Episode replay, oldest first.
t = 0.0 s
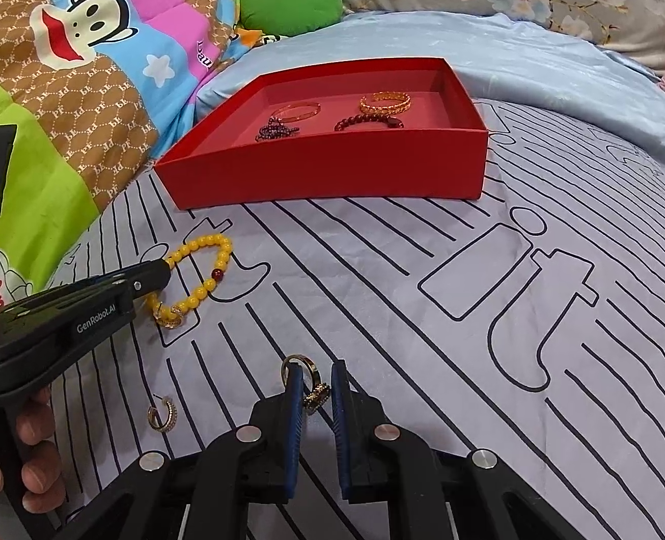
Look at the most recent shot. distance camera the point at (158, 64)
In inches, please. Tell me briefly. 14.1 inches.
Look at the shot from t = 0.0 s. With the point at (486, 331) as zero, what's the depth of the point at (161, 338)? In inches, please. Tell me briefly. By about 1.3 inches.
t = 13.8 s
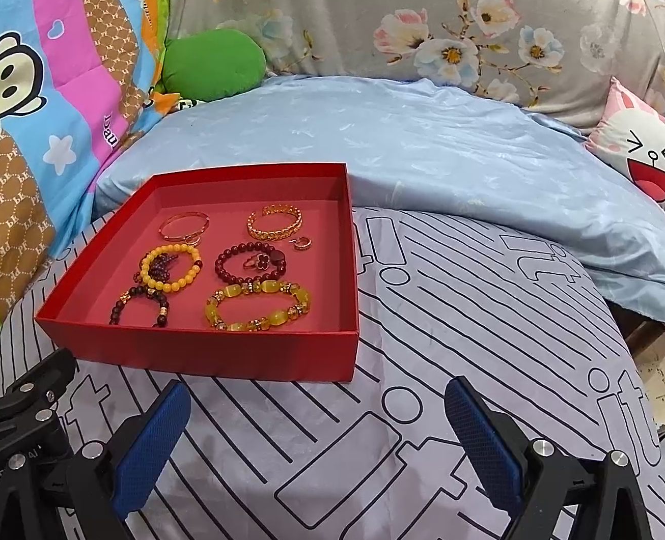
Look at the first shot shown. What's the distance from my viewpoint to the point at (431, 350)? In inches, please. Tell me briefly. 5.2 inches or so.
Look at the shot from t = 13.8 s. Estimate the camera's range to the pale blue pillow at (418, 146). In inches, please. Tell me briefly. The camera is 17.7 inches from the pale blue pillow at (418, 146).
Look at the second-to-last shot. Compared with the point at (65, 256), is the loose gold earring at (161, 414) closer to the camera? yes
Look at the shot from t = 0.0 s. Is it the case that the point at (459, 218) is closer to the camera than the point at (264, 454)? no
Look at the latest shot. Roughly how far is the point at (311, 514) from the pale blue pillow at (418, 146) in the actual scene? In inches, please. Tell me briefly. I get 18.6 inches.
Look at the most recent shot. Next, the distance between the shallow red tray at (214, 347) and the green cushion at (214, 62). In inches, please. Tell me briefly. Approximately 37.2 inches.
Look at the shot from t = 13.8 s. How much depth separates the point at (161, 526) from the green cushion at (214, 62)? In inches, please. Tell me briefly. The gap is 25.5 inches.
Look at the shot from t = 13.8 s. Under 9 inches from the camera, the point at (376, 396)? yes
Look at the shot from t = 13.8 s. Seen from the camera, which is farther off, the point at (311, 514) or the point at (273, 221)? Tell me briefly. The point at (273, 221).
